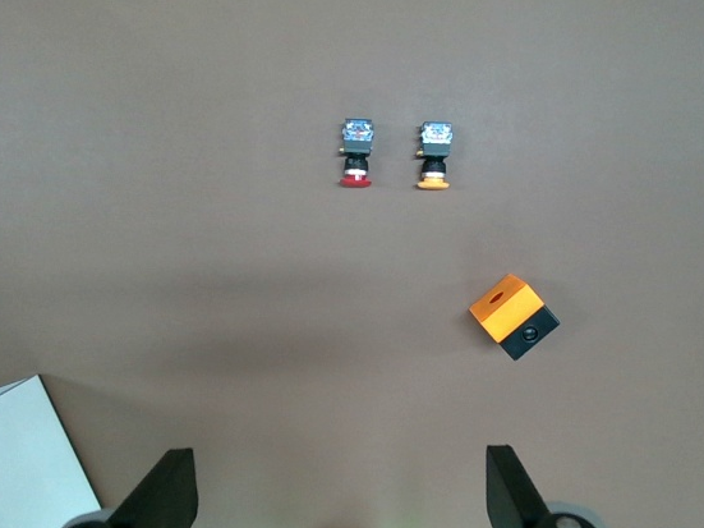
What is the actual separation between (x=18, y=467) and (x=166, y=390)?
7.07 inches

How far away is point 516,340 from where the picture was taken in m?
0.57

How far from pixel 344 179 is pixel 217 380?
1.048 ft

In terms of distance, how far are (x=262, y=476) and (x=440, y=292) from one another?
0.36 metres

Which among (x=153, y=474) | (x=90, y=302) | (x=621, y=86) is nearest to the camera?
(x=153, y=474)

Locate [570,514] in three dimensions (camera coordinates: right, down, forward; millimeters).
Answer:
(48, 55, 105)

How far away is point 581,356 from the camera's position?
649 millimetres

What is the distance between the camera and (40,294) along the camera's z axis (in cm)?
66.4

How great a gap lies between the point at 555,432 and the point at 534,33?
522mm

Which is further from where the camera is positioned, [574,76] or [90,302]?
[90,302]

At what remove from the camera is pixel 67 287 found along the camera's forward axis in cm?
66.1

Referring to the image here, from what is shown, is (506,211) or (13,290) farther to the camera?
(13,290)

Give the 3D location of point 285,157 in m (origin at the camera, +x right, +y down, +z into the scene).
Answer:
(-0.082, -0.132, 0.625)

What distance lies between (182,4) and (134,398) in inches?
20.02

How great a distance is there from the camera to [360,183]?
24.12 inches

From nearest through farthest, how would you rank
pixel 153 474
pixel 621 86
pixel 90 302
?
pixel 153 474 < pixel 621 86 < pixel 90 302

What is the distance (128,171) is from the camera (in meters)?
0.64

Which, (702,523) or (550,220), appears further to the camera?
(702,523)

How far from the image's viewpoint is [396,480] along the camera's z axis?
2.260 feet

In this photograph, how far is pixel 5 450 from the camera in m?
0.58

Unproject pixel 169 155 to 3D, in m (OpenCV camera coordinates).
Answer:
(-0.228, -0.136, 0.630)

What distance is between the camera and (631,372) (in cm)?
65.0

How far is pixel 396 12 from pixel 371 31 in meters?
0.04
